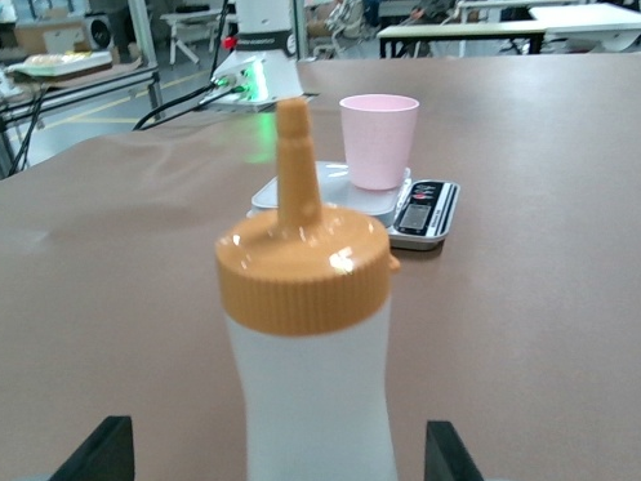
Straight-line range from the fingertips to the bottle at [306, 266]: 2.6 inches.
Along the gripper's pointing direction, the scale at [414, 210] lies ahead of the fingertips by 13.5 inches.
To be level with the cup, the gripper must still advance 12.3 inches.
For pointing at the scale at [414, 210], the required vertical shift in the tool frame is up.
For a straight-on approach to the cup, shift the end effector 2.8 inches to the right and 5.6 inches up.
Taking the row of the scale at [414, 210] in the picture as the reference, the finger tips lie below it.
